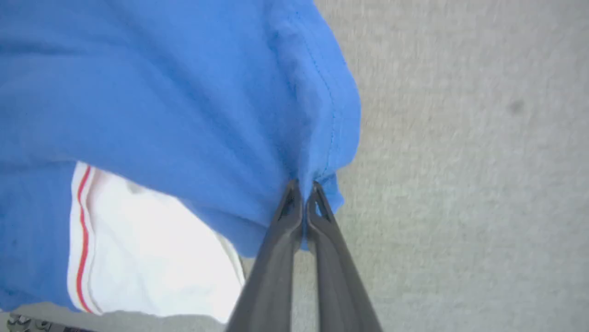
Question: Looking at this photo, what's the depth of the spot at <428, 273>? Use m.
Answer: 0.141 m

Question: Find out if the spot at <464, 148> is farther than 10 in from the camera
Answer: no

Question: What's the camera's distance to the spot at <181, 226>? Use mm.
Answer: 165 mm

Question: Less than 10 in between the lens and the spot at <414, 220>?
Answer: yes

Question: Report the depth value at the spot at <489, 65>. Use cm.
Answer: 13.7 cm

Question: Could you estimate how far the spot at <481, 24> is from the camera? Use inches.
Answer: 5.3 in

